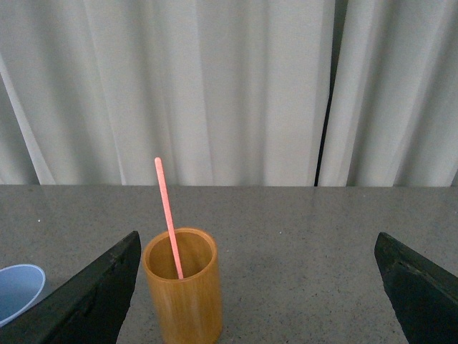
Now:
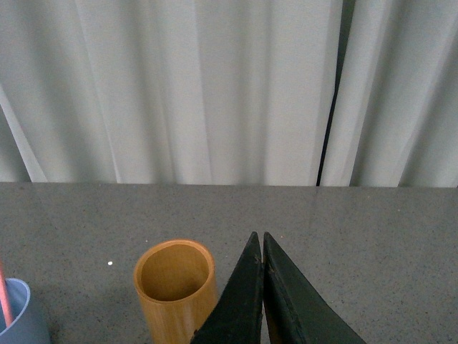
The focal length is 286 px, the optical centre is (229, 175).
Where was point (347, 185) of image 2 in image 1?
[344, 185]
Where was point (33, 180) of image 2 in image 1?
[41, 183]
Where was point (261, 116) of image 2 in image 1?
[260, 119]
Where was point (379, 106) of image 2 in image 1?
[372, 108]
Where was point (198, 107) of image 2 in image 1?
[200, 111]
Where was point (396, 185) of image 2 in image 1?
[391, 185]
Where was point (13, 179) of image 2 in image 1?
[23, 182]
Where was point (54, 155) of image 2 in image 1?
[62, 158]
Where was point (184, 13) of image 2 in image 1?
[187, 22]
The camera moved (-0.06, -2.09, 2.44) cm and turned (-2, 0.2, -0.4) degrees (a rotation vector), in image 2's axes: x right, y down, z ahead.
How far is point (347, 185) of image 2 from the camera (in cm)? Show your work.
In image 1: (344, 185)
Lens distortion: small
Without the rotation = (344, 185) rotated by (2, -0.2, 0.4) degrees = (343, 176)
Disparity in y = 176 - 185 = -9 px, too small to triangulate
Depth by eye ≈ 62.9 cm
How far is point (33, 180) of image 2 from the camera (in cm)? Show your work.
In image 1: (41, 183)
Lens distortion: small
Without the rotation = (41, 183) rotated by (2, -0.2, 0.4) degrees = (40, 172)
Disparity in y = 172 - 180 = -8 px, too small to triangulate
Depth by eye ≈ 64.7 cm
